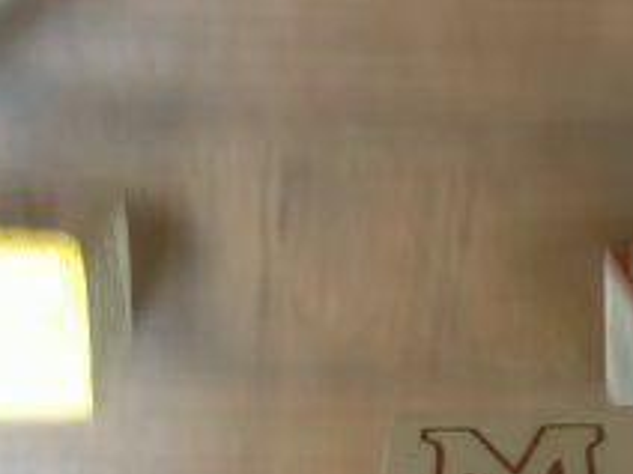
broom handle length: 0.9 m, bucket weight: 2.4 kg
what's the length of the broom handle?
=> the broom handle is 0.9 m long.
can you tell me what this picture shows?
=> a blurry close view of a brownish wood-like surface with a bright yellow-edged block on the left, a piece with a letter outline at the bottom, and part of a red and white object on the right.
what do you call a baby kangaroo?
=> a joey
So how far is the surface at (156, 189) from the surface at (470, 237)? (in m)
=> Straight-line distance, the surface at (156, 189) to the surface at (470, 237): 0.061 meters.
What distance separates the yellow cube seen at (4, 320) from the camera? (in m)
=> From the viewpoint of this photo, the yellow cube seen at (4, 320) is 0.175 meters away.
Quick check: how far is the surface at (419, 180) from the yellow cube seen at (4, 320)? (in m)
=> The vector from the surface at (419, 180) to the yellow cube seen at (4, 320) has a length of 0.077 meters.
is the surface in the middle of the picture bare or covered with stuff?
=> bare
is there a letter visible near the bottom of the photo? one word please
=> yes
